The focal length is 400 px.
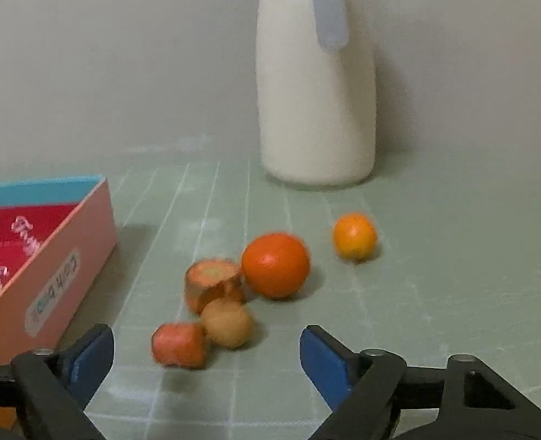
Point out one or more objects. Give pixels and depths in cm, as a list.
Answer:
- small orange (355, 236): 27.9 cm
- reddish chunk (180, 345): 18.5 cm
- white jug (317, 74): 37.2 cm
- tan round fruit (229, 323): 20.0 cm

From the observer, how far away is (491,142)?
555mm

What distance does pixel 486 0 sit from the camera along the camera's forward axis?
0.474 metres

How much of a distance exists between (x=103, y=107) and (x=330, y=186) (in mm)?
339

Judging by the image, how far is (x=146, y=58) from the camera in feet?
1.667

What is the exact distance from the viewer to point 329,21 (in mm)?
316

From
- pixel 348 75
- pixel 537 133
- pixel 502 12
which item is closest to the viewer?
pixel 348 75

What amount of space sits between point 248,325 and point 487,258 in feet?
0.647

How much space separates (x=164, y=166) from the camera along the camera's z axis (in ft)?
1.718

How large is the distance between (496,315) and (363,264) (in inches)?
4.02

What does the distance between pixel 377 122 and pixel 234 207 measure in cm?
27.0

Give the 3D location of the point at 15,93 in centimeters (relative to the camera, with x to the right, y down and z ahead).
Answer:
(-38.1, -19.9, 51.7)

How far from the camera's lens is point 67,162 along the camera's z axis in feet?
1.844

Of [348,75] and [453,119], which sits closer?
[348,75]

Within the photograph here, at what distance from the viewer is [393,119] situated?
0.544 m

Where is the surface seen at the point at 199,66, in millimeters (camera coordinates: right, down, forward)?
(-90, -204, 514)

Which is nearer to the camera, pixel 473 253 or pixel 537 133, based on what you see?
pixel 473 253

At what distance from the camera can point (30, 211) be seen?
0.308 meters
